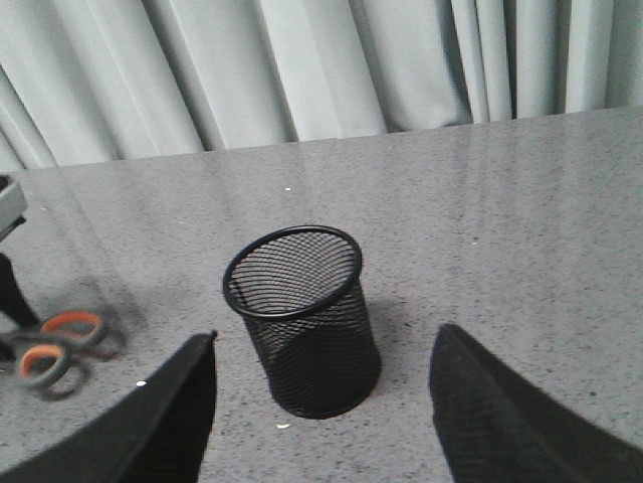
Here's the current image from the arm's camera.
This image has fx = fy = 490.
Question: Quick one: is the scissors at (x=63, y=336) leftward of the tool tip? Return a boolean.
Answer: true

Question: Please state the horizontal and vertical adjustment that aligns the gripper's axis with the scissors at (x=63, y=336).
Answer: left: 0.219 m / down: 0.161 m

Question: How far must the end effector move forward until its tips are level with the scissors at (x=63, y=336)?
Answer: 0.268 m

